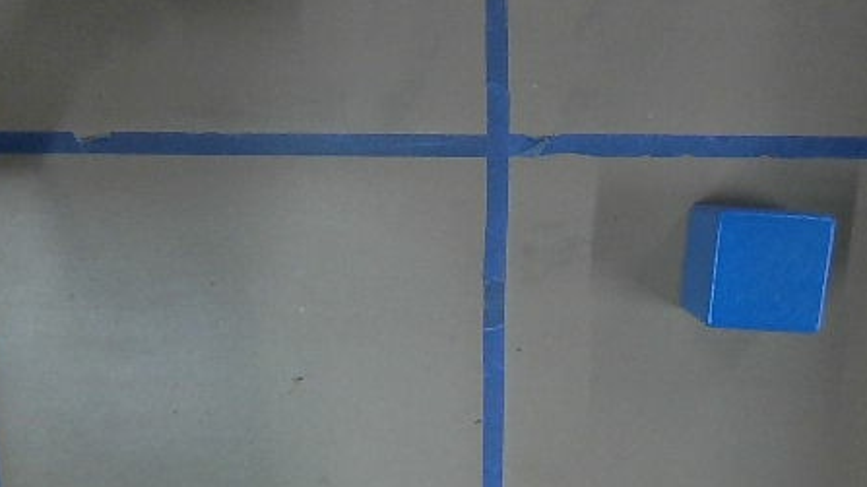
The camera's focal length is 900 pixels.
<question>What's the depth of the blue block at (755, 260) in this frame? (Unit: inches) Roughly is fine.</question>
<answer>15 in</answer>
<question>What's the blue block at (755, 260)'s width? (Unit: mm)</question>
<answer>62 mm</answer>
